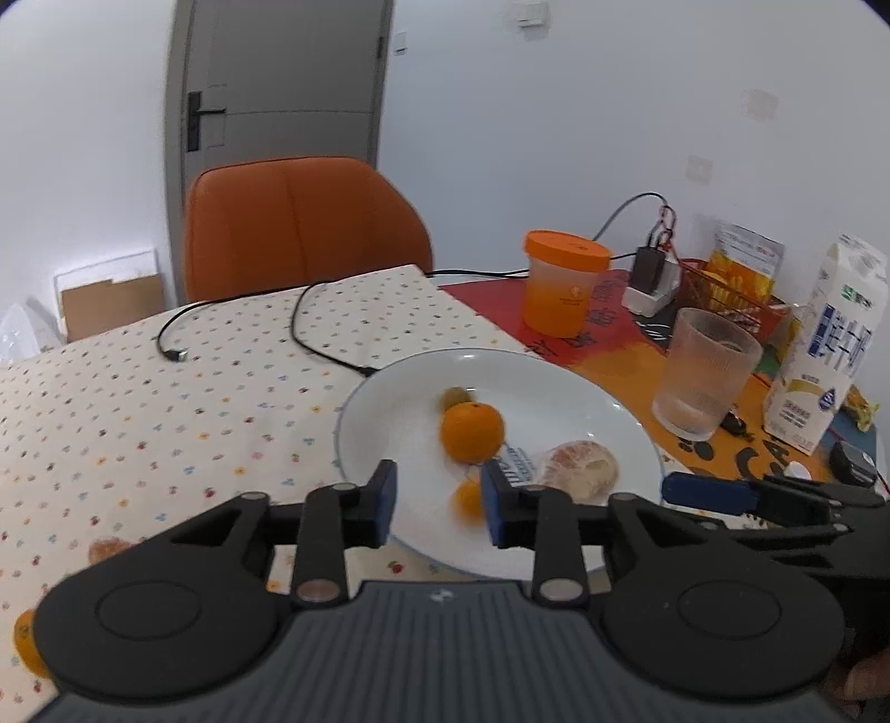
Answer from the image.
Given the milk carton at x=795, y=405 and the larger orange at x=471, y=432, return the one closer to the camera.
the larger orange
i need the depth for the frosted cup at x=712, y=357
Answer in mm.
281 mm
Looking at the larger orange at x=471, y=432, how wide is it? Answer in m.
0.042 m
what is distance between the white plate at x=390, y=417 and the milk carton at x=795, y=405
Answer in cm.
40.7 cm
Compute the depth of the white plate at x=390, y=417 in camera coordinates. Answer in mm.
278 mm
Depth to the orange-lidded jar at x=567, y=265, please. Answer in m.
0.413 m
